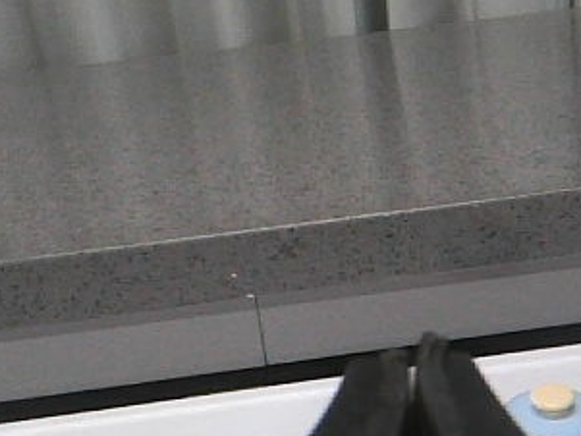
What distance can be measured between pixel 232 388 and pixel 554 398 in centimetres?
22.2

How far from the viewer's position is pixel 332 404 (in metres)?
0.11

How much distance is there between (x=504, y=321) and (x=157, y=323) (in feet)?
0.66

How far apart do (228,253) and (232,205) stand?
4.9 centimetres

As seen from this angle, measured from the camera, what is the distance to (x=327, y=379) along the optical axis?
0.56 meters

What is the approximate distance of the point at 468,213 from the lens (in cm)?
50.6

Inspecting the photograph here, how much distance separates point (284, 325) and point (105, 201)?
5.80 inches

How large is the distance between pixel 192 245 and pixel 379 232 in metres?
0.10

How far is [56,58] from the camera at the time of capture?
1.19 metres

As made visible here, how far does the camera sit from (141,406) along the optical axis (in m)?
0.56

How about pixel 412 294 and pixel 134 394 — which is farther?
pixel 134 394

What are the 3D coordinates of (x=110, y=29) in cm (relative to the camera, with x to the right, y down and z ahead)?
(-20.6, -21.9, 113.4)

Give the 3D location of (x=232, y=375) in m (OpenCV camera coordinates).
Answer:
(-0.033, 0.093, 0.569)

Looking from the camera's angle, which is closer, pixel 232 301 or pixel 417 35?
pixel 232 301

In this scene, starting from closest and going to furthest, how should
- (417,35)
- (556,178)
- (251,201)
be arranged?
(556,178), (251,201), (417,35)

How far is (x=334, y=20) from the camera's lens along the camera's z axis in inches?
44.18

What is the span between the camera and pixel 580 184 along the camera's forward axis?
50.4cm

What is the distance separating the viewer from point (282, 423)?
51.5cm

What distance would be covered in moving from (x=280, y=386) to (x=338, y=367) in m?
0.04

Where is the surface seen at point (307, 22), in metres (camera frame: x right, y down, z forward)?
(0.021, -0.237, 1.145)

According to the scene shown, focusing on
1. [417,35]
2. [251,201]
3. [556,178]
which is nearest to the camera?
[556,178]

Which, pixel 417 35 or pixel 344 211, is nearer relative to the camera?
pixel 344 211

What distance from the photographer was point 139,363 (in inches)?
22.29
